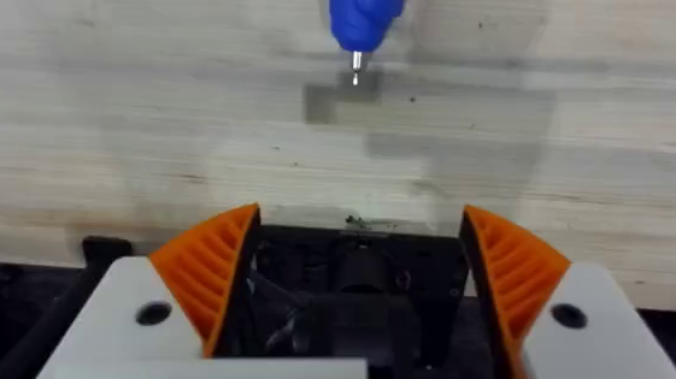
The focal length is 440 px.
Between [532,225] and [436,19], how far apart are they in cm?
21.0

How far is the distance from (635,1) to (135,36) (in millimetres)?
368

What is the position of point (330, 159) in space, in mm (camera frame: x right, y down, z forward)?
(-6, -26, 382)

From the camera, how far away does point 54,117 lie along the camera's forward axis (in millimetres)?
375

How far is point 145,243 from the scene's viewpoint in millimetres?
438

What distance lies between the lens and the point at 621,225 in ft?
1.320

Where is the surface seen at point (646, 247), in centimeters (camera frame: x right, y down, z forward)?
(29.5, 5.5, 41.3)

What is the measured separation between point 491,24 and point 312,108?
150mm

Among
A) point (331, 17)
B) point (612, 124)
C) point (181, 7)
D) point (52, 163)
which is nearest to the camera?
point (331, 17)

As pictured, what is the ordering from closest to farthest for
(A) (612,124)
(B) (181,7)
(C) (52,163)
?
(B) (181,7), (A) (612,124), (C) (52,163)

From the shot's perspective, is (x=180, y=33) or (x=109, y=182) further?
(x=109, y=182)

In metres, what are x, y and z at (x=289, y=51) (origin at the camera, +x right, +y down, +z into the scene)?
(-0.037, -0.106, 0.339)

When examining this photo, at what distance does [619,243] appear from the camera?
0.412m

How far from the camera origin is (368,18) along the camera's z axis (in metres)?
0.285

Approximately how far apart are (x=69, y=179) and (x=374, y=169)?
0.276 meters

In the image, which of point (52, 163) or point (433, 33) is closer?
point (433, 33)

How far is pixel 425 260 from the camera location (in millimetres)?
407

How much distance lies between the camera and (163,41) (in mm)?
340

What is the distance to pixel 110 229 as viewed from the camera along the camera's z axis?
16.97 inches

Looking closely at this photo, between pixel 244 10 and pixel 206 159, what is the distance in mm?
131

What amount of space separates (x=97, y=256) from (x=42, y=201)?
0.072m

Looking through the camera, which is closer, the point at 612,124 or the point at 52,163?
the point at 612,124

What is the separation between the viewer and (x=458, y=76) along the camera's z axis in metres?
0.342
